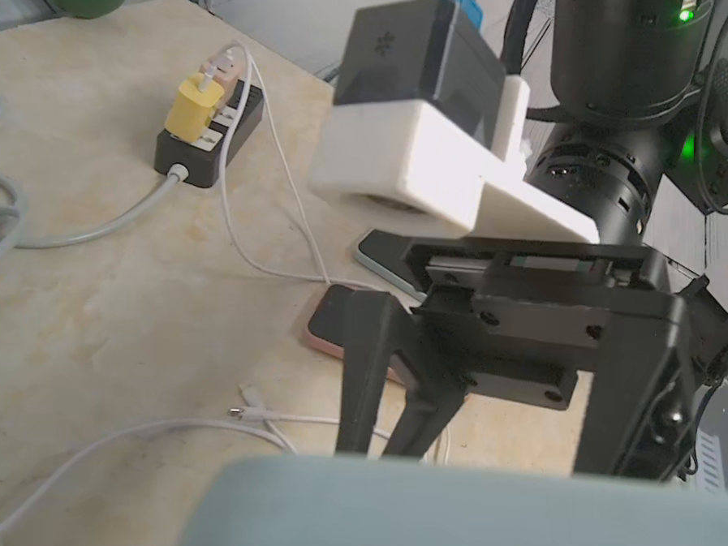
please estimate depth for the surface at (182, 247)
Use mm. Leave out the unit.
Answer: 503
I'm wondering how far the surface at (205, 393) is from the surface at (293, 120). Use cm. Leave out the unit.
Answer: 35.2
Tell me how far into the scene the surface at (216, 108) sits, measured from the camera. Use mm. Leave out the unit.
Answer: 552
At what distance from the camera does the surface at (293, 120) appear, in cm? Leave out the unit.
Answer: 67.7
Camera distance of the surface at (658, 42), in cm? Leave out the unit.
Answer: 16.2
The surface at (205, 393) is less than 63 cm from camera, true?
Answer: Yes.
